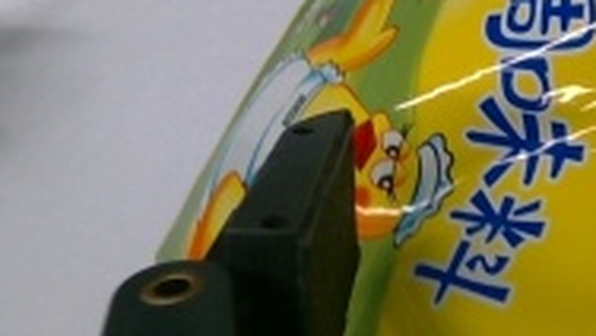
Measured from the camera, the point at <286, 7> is 239 millimetres away.
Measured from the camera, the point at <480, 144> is 105 millimetres away.
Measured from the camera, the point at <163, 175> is 226 millimetres away.
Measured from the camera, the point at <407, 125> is 107 millimetres away.
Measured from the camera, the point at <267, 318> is 75 millimetres away.
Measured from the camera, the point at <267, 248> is 75 millimetres away.
